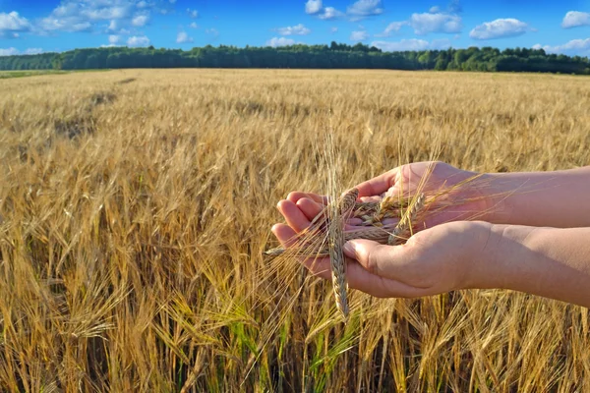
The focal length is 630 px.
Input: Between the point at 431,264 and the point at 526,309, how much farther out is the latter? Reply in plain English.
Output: The point at 526,309 sits deeper in the scene than the point at 431,264, by 0.081 metres.
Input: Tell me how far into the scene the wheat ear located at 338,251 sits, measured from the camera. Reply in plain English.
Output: The distance between the camera and the wheat ear located at 338,251 comes out to 0.497 metres.
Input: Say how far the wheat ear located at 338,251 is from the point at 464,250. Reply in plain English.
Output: The wheat ear located at 338,251 and the point at 464,250 sit about 0.098 metres from each other.
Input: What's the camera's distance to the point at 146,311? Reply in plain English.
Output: The range from the camera to the point at 146,311 is 0.518 metres.
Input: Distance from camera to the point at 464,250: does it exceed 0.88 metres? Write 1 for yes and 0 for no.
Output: 0
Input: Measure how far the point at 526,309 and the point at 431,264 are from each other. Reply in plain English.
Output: In the real scene, the point at 526,309 and the point at 431,264 are separated by 0.141 metres, point to point.
